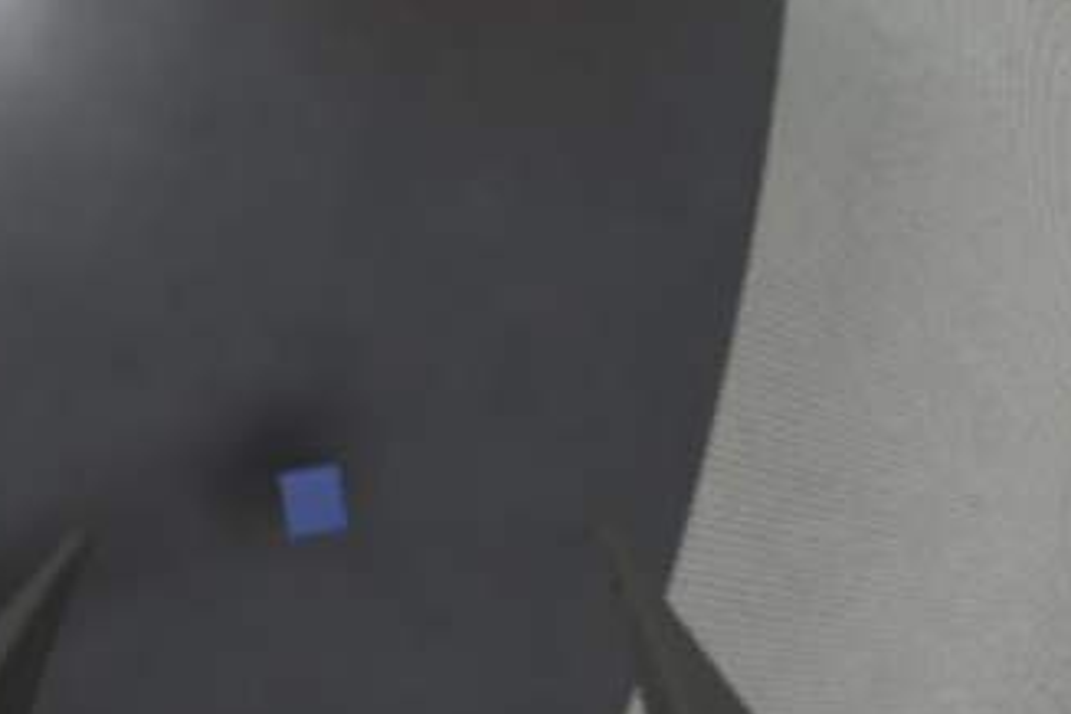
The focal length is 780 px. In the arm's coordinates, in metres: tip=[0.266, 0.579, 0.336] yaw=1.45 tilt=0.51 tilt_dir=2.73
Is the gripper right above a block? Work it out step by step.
Block: at (312, 502)
Going straight down, the gripper lands at: (306, 433)
Gap right in the picture ~ 0.002 m
Gap up in the picture ~ -0.033 m
Picture right, in the arm's axes = (cos(yaw), sin(yaw)) = (cos(1.45), sin(1.45)) = (0.121, 0.993)
Picture up, in the arm's axes = (-sin(yaw), cos(yaw)) = (-0.993, 0.121)
Move = gap right * picture right + gap up * picture up = 0.002 * (0.121, 0.993) + (-0.033) * (-0.993, 0.121) = (0.033, -0.002) m
Target = tip + move = (0.266, 0.579) + (0.033, -0.002) = (0.299, 0.577) m
Length of the move = sqrt(0.033**2 + (-0.002)**2) = 0.033 m
Lined up (within 0.02 m)? 0.033 >= 0.02, so no
